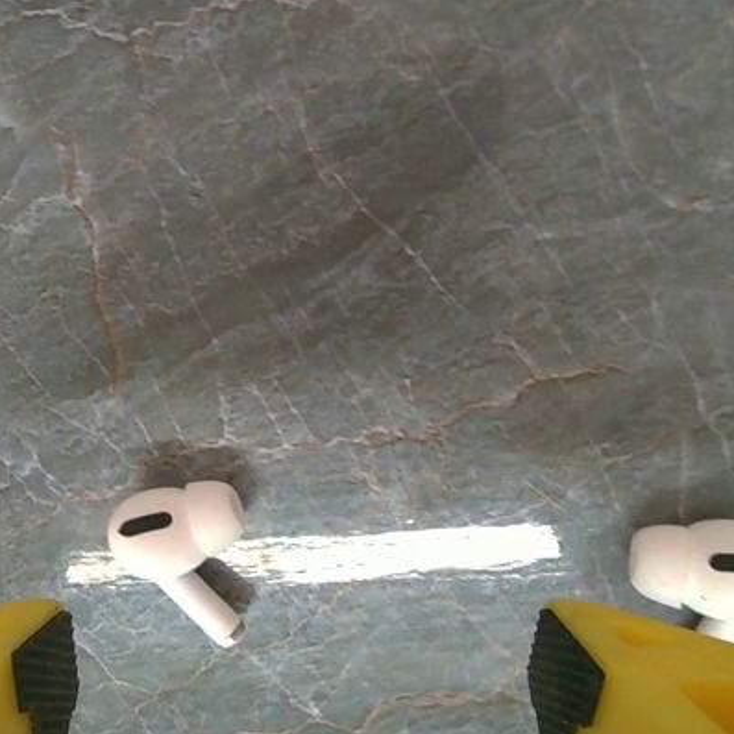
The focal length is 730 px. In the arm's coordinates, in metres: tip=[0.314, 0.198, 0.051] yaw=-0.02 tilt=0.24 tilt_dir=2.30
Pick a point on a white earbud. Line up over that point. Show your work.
White earbud: pixel (729, 570)
Spot straight below the gripper: (335, 508)
Offset right in the picture ≈ 0.060 m
Offset up in the picture ≈ -0.001 m
Picture right, in the arm's axes = (cos(yaw), sin(yaw)) = (cos(-0.02), sin(-0.02)) = (1.000, -0.020)
Picture up, in the arm's axes = (-sin(yaw), cos(yaw)) = (0.020, 1.000)
Move = offset right × picture right + offset up × picture up = 0.060 × (1.000, -0.020) + (-0.001) × (0.020, 1.000) = (0.060, -0.002) m
New position = tip + move = (0.314, 0.198) + (0.060, -0.002) = (0.374, 0.196) m
Length of the move = √(0.060² + (-0.002)²) = 0.060 m
Lined up already (within 0.02 m)? 0.060 ≥ 0.02, so no
